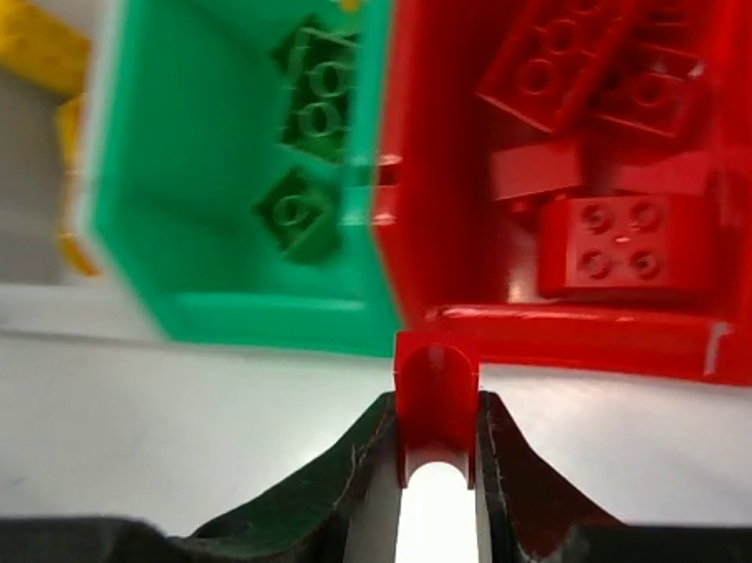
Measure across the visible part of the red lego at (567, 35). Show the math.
Real size ≈ 3.6 cm
Edge pixels: (524, 10), (611, 61)
Size in pixels = √((611 - 524)² + (61 - 10)²) = 101 px
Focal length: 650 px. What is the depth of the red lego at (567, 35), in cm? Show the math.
Distance from the camera = focal length · real size / size in pixels = 650 · 3.6 / 101 = 23.2 cm
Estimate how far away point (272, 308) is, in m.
0.254
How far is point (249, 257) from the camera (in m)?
0.308
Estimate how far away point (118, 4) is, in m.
0.256
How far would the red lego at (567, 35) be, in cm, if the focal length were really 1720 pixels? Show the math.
Distance from the camera = focal length · real size / size in pixels = 1720 · 3.6 / 101 = 61.3 cm
